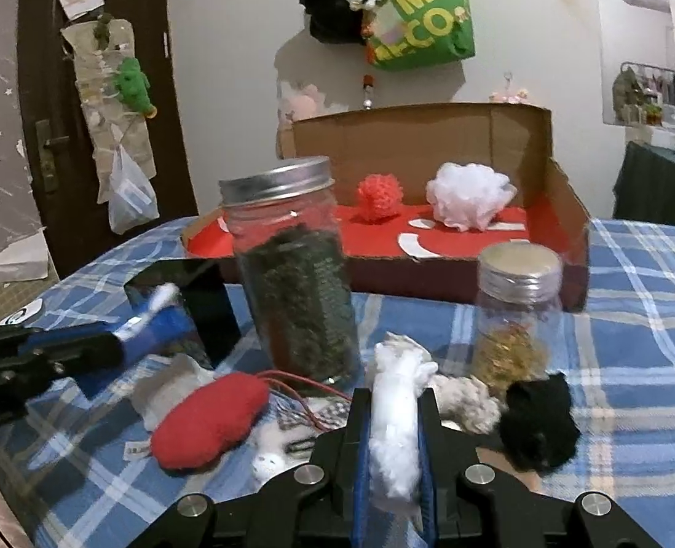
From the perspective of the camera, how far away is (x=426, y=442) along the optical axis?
0.286 ft

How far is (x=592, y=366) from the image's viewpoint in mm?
185

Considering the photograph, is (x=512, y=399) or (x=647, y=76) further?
(x=647, y=76)

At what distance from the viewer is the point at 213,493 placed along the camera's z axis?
0.16 metres

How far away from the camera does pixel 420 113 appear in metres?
0.46

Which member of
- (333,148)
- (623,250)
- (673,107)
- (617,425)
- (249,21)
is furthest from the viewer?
(249,21)

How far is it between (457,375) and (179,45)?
1.90m

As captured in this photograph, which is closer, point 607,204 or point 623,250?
point 623,250

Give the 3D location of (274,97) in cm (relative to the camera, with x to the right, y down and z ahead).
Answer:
(-27.3, -71.8, 142.0)

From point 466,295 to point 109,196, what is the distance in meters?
1.45

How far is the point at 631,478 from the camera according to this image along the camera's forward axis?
11.3 cm

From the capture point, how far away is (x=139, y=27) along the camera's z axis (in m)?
1.27

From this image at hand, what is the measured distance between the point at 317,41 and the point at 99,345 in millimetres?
1424

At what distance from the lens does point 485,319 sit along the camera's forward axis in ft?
0.56

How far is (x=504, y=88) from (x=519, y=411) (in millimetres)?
1267

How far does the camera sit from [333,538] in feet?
0.20

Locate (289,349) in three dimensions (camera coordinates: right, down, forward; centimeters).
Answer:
(-2.6, 4.0, 19.9)

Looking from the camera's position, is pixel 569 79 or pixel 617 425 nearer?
pixel 617 425

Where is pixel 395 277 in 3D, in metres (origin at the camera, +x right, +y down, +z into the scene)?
(0.042, 0.002, 0.276)

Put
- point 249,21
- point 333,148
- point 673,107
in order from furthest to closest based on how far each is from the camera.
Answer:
point 249,21, point 673,107, point 333,148

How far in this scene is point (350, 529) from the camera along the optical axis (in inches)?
2.47

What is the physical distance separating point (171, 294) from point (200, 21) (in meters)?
1.74

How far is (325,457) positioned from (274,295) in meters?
0.11
